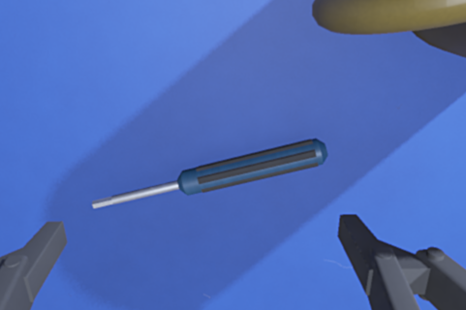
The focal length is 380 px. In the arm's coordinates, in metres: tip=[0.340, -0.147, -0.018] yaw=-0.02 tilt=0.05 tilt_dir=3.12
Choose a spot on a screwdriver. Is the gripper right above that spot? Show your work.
Screwdriver: pixel (234, 170)
Going straight down, the gripper lands at: (206, 191)
Offset right in the image ≈ 0.013 m
Offset up in the image ≈ 0.010 m
Image right, in the arm's axes = (cos(yaw), sin(yaw)) = (cos(-0.02), sin(-0.02)) = (1.000, -0.020)
Image up, in the arm's axes = (-sin(yaw), cos(yaw)) = (0.020, 1.000)
Move = offset right × image right + offset up × image up = 0.013 × (1.000, -0.020) + 0.010 × (0.020, 1.000) = (0.013, 0.010) m
Target = tip + move = (0.340, -0.147) + (0.013, 0.010) = (0.353, -0.137) m
Length of the move = √(0.013² + 0.010²) = 0.016 m
Lined up (within 0.02 m)? 0.016 < 0.02, so yes
